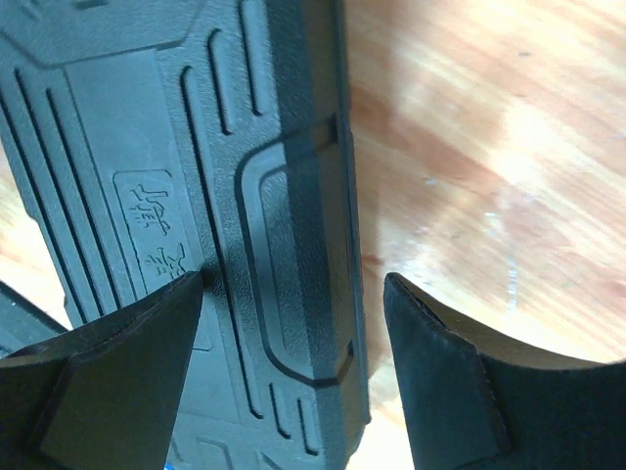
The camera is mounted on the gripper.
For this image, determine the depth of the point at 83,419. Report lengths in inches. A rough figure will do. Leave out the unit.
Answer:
3
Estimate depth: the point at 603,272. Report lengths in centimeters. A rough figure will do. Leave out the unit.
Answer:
16
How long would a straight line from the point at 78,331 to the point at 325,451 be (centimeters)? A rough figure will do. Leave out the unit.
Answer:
12
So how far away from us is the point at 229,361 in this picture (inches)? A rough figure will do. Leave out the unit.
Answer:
6
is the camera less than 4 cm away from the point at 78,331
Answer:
No
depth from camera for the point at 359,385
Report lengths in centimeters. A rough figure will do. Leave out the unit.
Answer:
18
